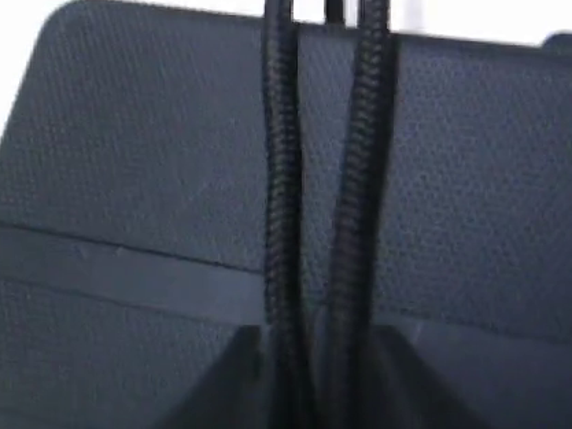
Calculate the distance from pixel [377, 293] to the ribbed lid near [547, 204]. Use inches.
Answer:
1.4in
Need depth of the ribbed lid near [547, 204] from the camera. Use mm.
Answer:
121mm
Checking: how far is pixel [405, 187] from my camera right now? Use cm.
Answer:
12.7cm
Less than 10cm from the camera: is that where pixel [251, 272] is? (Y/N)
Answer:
N
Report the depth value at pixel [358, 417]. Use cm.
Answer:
11.8cm
